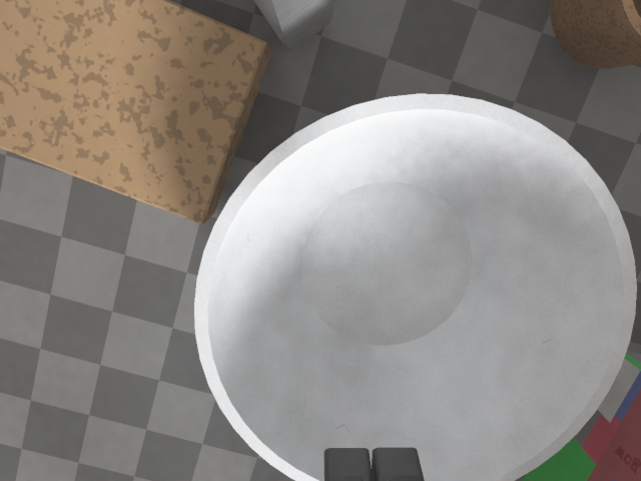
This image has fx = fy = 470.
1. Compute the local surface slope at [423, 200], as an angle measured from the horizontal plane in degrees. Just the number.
0
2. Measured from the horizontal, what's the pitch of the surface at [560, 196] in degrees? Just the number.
75
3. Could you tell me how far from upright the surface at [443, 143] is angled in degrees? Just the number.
27
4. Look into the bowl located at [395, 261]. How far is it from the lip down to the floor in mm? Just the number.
54
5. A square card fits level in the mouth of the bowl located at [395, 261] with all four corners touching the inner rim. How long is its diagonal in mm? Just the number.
117
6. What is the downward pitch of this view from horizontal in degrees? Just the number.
76
